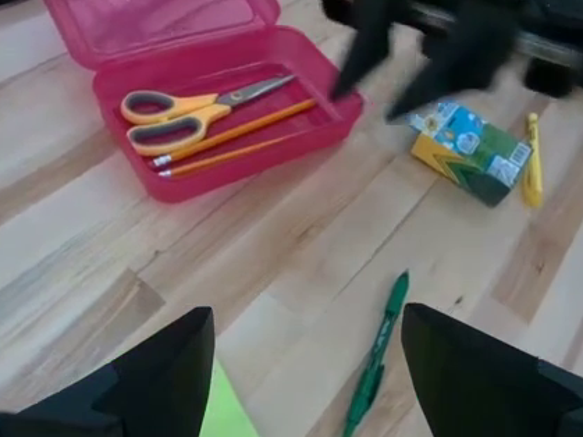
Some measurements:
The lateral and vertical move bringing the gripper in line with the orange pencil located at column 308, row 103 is 3.2 cm to the right and 3.7 cm up.
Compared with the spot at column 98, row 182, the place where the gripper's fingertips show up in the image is lower.
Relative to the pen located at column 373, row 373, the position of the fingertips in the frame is higher.
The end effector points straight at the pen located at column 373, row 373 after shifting 6.8 cm to the right and 14.1 cm down.
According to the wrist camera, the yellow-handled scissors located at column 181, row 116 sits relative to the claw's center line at 2.8 cm up.
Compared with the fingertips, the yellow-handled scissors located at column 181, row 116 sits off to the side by 8.7 cm to the left.
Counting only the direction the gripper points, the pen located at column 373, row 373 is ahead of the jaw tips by 17.7 cm.
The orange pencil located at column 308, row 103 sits 45.2 cm from the camera.
